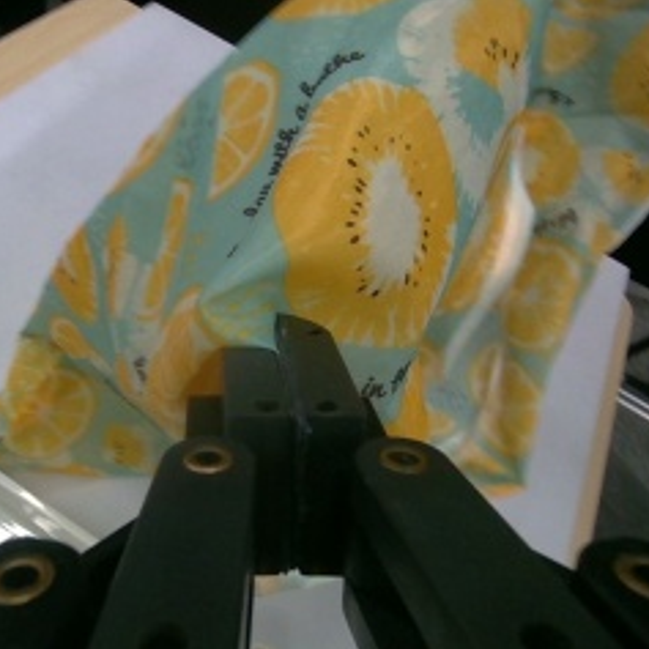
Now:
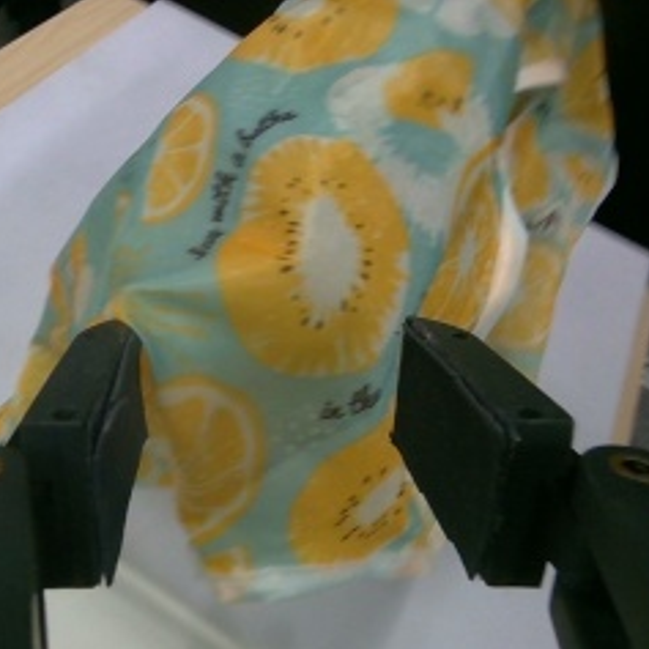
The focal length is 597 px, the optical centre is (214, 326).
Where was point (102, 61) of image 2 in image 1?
[96, 59]
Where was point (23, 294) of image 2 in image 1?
[15, 286]
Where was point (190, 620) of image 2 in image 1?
hidden
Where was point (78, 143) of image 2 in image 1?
[71, 138]
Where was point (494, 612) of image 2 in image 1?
hidden
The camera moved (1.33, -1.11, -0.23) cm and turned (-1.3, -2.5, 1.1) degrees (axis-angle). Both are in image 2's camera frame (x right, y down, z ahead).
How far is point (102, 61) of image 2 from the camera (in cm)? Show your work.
Same point in image 1: (96, 59)
Lens distortion: small
Corrected for the turn = (96, 59) rotated by (1.3, 2.5, -1.1) degrees = (117, 47)
Parallax in x = 117 - 102 = 15 px
Pixels from centre = 117 - 214 = -97 px
Depth = (focal length * move right - pixels from centre * move ahead) / parallax = (597 * 1.33 - (-97) * (-0.23)) / 15 = (794.01 - 22.31) / 15 = 771.7 / 15 = 51.4 cm
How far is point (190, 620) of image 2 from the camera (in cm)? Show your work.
Same point in image 1: hidden, so can't triangulate
Estimated depth ≈ 26.6 cm
